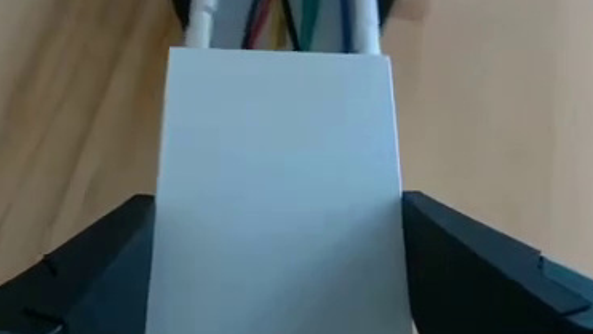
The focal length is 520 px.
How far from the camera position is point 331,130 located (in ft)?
0.337

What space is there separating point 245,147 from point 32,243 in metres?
0.091

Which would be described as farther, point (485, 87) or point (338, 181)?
point (485, 87)

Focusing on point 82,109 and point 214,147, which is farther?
point 82,109

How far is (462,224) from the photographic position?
0.297 ft

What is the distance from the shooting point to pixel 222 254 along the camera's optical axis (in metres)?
0.093

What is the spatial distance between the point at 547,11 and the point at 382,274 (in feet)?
0.447

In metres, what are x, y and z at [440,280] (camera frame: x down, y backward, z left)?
(0.018, -0.089, -0.023)

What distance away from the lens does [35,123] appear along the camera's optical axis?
16.2cm

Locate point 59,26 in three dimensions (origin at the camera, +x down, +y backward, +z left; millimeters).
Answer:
(-50, -173, 84)

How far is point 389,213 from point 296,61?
3.6cm

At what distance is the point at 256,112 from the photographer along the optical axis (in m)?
0.101

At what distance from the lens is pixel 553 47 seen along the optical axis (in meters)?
0.181

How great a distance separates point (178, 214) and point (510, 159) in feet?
0.382

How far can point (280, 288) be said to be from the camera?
9.3cm

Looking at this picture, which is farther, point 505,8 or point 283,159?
point 505,8

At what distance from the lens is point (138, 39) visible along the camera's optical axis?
175 mm
